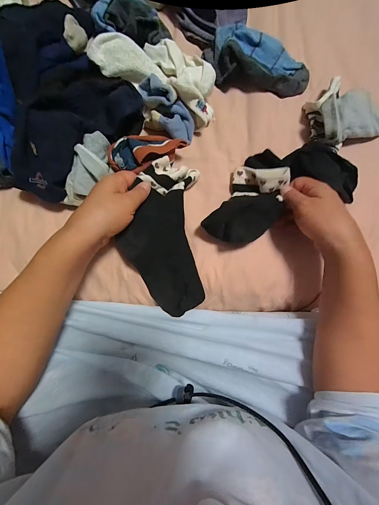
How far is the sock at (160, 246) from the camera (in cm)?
32.9
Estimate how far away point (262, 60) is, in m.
0.325
